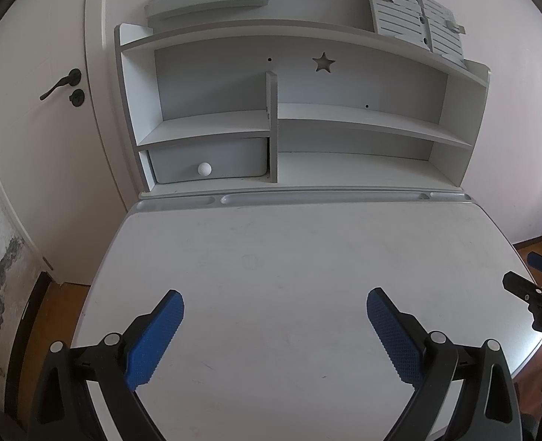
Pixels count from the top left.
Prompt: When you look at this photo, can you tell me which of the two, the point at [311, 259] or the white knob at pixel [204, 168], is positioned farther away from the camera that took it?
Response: the white knob at pixel [204, 168]

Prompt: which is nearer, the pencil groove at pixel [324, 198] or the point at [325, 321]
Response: the point at [325, 321]

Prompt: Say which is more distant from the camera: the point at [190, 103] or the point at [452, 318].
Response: the point at [190, 103]

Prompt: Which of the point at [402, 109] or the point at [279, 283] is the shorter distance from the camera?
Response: the point at [279, 283]

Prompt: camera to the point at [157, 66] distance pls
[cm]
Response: around 37.1 cm

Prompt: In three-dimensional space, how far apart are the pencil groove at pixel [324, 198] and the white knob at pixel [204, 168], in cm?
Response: around 22.1 cm

